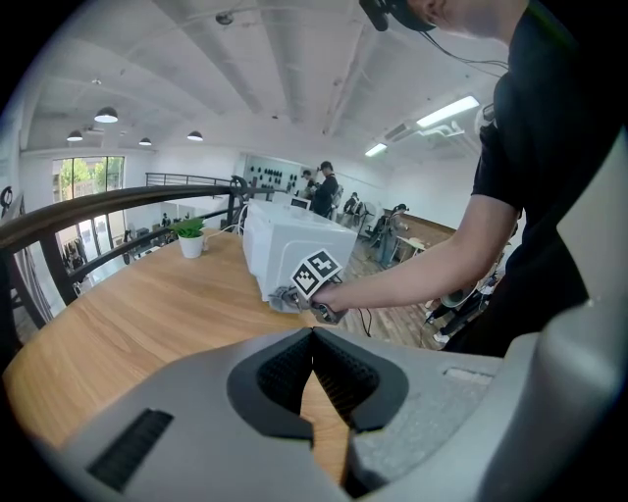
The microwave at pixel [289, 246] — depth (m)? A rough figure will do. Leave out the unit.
0.39
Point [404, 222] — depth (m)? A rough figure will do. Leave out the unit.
3.91
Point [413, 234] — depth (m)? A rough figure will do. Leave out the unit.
3.50
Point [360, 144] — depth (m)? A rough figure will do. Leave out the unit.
4.47
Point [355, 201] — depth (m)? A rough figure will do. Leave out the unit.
4.71
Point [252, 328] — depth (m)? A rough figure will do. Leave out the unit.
0.35
